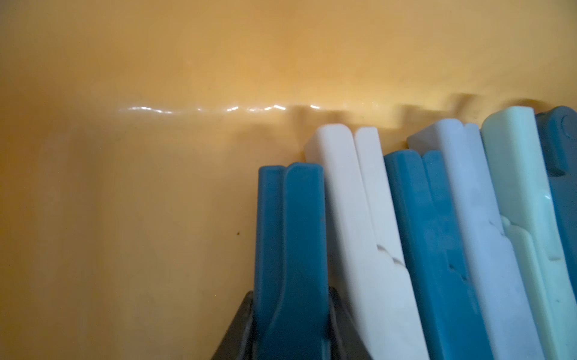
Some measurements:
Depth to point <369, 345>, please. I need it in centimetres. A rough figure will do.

8

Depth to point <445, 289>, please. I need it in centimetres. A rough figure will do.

9

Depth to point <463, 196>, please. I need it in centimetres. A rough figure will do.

10

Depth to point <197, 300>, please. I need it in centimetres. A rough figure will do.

9

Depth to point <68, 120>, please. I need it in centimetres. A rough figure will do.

9

